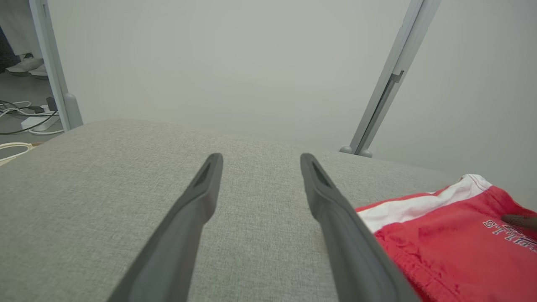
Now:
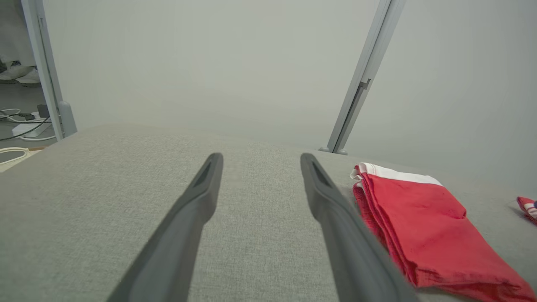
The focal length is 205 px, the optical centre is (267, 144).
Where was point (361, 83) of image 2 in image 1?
[393, 75]
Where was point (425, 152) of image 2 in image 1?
[461, 154]
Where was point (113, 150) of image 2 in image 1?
[108, 152]
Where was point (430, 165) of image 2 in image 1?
[465, 170]
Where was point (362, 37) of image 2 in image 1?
[397, 22]
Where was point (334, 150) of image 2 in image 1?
[356, 150]
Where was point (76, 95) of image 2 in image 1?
[82, 88]
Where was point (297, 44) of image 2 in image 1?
[321, 30]
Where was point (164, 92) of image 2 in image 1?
[173, 85]
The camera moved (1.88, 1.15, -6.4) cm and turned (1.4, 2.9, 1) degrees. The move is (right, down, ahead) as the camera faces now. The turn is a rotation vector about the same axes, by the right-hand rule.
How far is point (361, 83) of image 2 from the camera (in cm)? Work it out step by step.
In image 1: (393, 75)
Lens distortion: small
Without the rotation = (393, 75) rotated by (-1.4, -2.9, -1) degrees = (377, 80)
Parallax in x = 377 - 361 = 16 px
Pixels from centre = 377 - 267 = 110 px
Depth = (focal length · move right - pixels from centre · move ahead) / parallax = (205 · 1.88 - 110 · (-6.4)) / 16 = (385.4 - (-704)) / 16 = 1089.4 / 16 = 68.1 cm
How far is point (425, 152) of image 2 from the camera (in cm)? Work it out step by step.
In image 1: (461, 154)
Lens distortion: too large to triangulate
Depth by eye ≈ 75.6 cm
